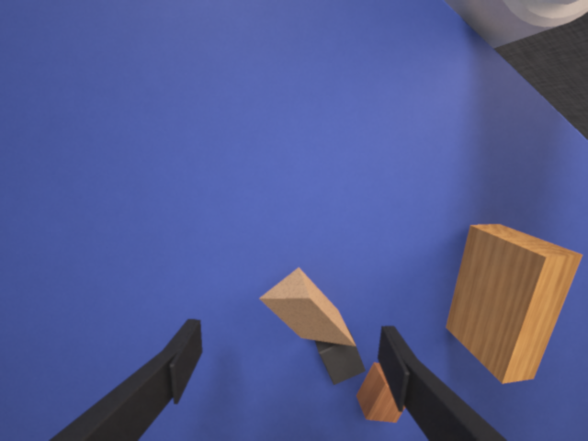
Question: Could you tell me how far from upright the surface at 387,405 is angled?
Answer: 90 deg

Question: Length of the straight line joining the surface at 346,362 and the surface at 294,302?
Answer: 80 mm

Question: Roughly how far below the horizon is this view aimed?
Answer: 69 deg

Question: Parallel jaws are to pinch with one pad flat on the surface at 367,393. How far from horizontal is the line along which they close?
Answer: 0 deg

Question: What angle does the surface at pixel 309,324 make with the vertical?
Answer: 45 deg

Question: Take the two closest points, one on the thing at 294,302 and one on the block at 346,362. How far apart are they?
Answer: 9 mm

